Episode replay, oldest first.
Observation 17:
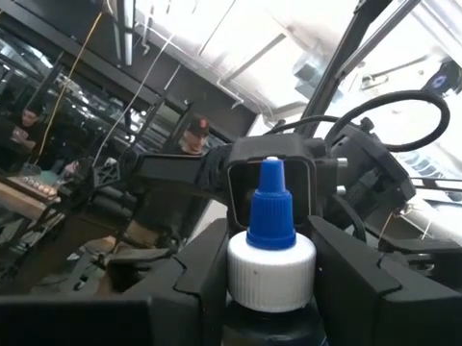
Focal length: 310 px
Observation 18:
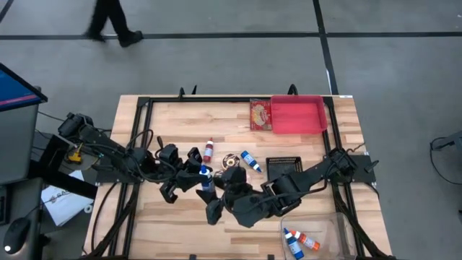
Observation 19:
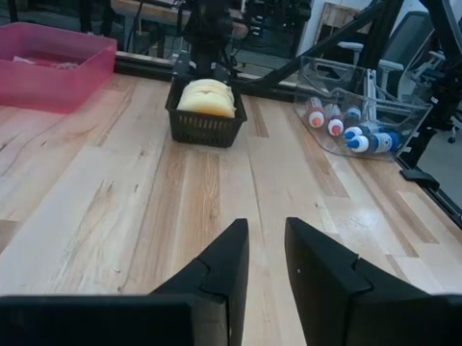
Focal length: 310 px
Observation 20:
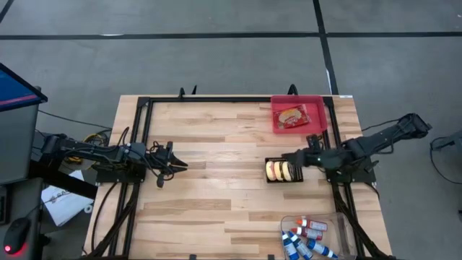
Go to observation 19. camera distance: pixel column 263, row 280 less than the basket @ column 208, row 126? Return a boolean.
True
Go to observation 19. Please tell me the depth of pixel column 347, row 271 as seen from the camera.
~0.07 meters
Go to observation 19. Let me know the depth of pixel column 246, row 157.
~0.46 meters
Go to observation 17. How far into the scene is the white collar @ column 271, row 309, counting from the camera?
~0.08 meters
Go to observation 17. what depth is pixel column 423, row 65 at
~2.36 meters
